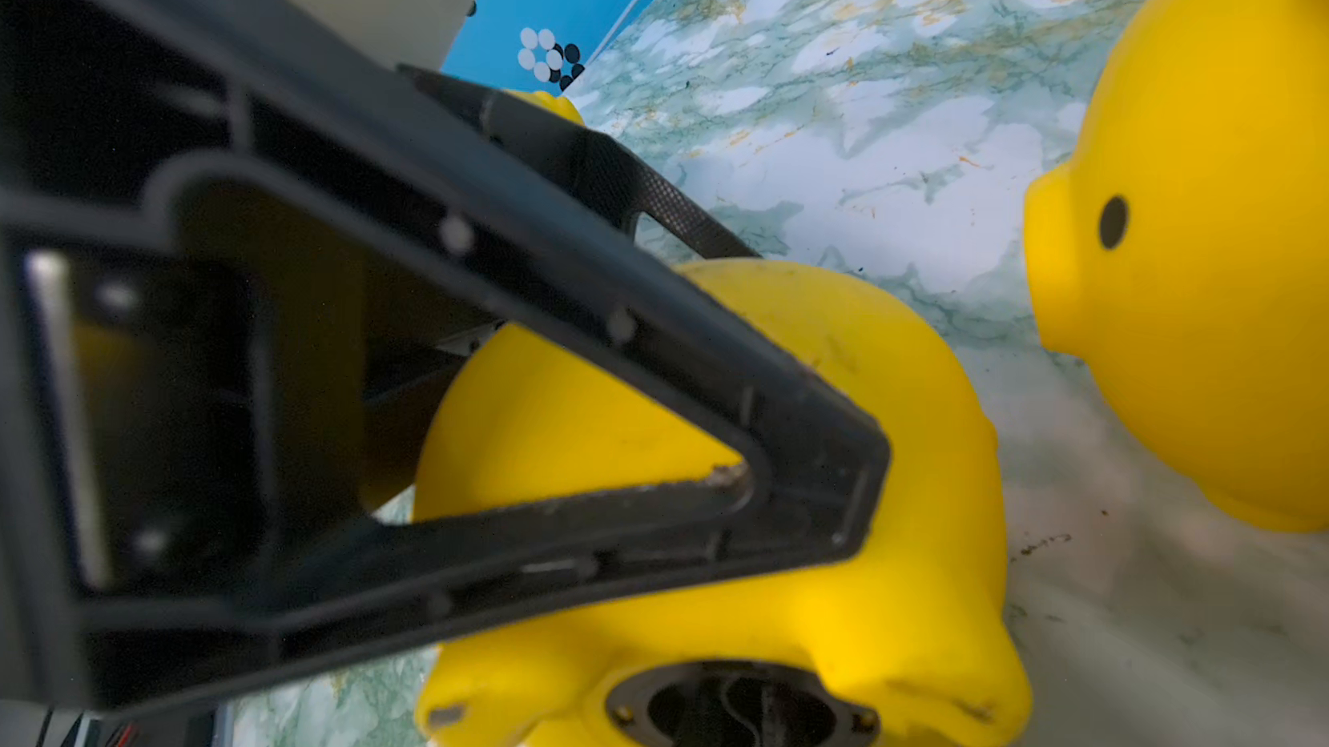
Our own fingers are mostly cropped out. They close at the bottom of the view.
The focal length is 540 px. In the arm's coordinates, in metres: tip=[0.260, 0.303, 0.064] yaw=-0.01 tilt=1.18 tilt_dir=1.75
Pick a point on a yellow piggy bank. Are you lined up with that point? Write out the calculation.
Yellow piggy bank: pixel (1248, 222)
Where the gripper would land if it went straight down: (728, 716)
Error right in the image ≈ 0.090 m
Error up in the image ≈ 0.043 m
Image right, in the arm's axes = (cos(yaw), sin(yaw)) = (cos(-0.01), sin(-0.01)) = (1.000, -0.010)
Image up, in the arm's axes = (-sin(yaw), cos(yaw)) = (0.010, 1.000)
Move = error right · image right + error up · image up = 0.090 · (1.000, -0.010) + 0.043 · (0.010, 1.000) = (0.090, 0.042) m
New position = tip + move = (0.260, 0.303) + (0.090, 0.042) = (0.350, 0.345) m
Distance to move = √(0.090² + 0.042²) = 0.099 m
Lined up (within 0.02 m)? 0.099 ≥ 0.02, so no
